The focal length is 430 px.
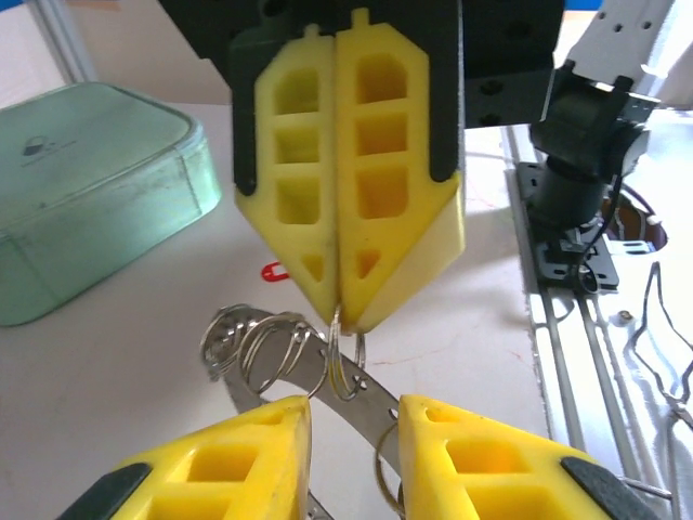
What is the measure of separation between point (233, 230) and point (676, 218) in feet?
1.530

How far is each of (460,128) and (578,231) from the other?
0.389 meters

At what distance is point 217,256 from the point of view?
0.418 m

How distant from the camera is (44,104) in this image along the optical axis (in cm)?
47.2

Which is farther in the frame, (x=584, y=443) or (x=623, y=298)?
(x=623, y=298)

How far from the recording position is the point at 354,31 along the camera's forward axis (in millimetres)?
88

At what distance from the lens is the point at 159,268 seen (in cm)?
40.8

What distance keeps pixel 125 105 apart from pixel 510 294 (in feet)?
1.463

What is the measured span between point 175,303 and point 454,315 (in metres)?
0.242

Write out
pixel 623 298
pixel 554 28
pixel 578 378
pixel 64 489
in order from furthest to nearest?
pixel 623 298 > pixel 578 378 > pixel 64 489 > pixel 554 28

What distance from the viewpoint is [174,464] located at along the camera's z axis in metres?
0.066

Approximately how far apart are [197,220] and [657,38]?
1.410 ft

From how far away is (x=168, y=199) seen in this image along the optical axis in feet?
1.364

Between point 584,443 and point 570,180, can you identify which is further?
point 570,180

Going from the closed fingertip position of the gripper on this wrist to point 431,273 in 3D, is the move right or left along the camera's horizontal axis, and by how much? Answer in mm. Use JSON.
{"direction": "right", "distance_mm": 17}

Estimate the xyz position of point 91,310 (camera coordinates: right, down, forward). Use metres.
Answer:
(-0.224, 0.045, 0.371)

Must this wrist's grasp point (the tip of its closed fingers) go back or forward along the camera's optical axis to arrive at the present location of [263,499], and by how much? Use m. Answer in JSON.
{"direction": "back", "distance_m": 0.036}

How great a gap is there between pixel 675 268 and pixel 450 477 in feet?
1.446

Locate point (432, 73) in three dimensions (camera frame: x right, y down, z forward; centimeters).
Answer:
(1.7, -3.7, 8.4)

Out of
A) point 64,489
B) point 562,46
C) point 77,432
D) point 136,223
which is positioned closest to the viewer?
point 64,489

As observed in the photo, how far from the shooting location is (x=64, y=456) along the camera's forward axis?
280mm

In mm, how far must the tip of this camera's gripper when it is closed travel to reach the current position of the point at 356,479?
202

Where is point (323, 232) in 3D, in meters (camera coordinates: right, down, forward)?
(-0.005, -0.006, 0.090)

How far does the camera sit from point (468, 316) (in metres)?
0.358

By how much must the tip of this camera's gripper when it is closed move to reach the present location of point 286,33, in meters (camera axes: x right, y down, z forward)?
(-0.015, -0.085, 0.001)

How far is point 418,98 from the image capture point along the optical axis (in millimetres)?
85

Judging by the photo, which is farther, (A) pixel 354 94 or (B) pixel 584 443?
(B) pixel 584 443
